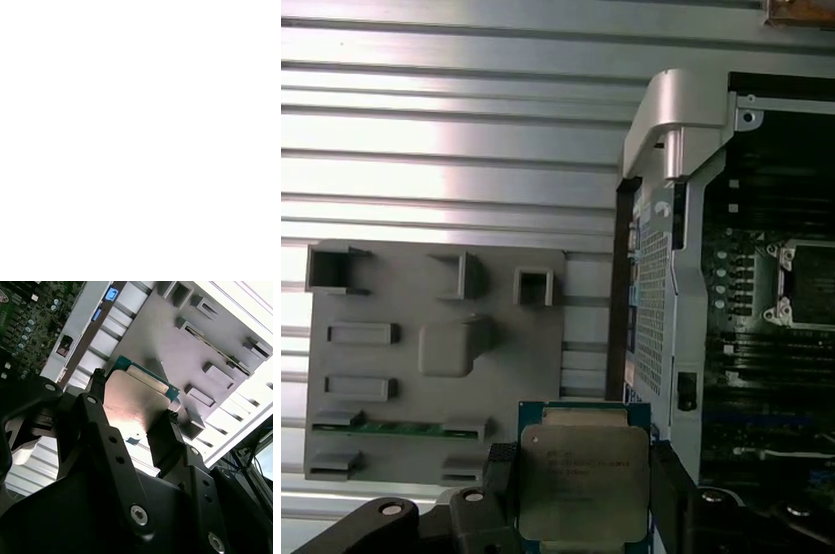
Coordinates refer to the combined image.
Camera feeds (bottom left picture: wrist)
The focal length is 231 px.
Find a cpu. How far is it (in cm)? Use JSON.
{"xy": [134, 399], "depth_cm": 14.1}
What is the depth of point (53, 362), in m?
0.218
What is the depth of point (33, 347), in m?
0.359
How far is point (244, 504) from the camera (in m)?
0.094
